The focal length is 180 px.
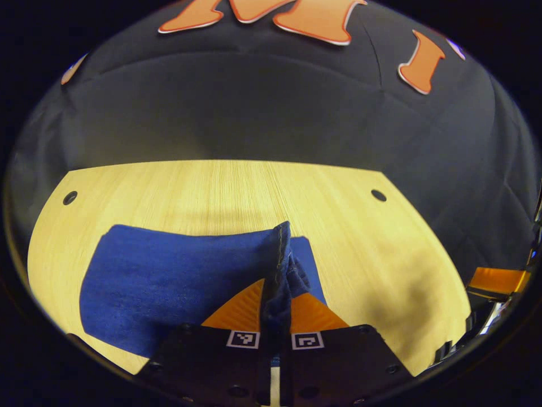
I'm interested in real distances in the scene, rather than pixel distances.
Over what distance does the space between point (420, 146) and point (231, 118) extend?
653 mm

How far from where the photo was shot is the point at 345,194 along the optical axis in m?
0.445

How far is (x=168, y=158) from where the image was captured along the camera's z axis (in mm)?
429

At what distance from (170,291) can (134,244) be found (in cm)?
10.9

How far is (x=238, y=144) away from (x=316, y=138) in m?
0.203

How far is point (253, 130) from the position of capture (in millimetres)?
398

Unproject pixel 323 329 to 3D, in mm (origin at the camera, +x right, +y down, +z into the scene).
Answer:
(28, 79, 74)

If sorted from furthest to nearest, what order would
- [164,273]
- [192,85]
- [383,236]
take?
[383,236] > [192,85] > [164,273]

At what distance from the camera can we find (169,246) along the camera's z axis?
8.67 inches

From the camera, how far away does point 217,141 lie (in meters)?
0.411

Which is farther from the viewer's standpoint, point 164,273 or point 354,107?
point 354,107

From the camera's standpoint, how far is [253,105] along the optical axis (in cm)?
33.8

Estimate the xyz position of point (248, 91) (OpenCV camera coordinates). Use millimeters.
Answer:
(-49, -261, 303)

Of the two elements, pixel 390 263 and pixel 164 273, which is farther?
pixel 390 263

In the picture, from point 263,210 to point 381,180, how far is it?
44.7 centimetres

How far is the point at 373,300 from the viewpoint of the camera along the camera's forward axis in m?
0.226

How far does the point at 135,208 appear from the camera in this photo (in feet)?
1.058

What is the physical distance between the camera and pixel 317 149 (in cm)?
47.4

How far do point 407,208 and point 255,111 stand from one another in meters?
0.525

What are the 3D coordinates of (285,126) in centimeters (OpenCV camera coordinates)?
(3.5, -20.9, 39.8)

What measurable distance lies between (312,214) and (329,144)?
24.1 cm

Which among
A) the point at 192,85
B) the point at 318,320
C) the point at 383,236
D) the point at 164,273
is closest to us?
the point at 318,320
